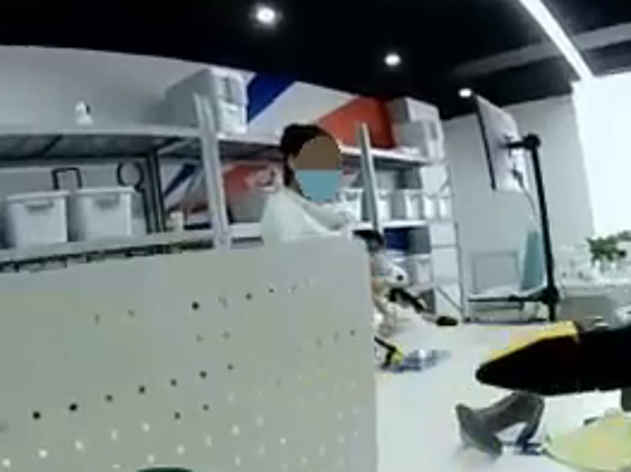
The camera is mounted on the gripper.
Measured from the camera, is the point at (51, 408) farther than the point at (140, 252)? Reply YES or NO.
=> NO
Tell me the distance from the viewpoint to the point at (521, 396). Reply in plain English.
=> About 0.9 metres from the camera.
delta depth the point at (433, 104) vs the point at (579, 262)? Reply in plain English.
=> My estimate is 2.5 metres.
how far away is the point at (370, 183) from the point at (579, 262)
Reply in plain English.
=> About 1.7 metres.
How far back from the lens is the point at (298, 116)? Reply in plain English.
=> Its depth is about 4.3 metres.
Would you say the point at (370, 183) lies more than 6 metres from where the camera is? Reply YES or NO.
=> NO
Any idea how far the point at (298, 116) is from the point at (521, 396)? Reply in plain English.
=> Roughly 3.7 metres in a straight line.
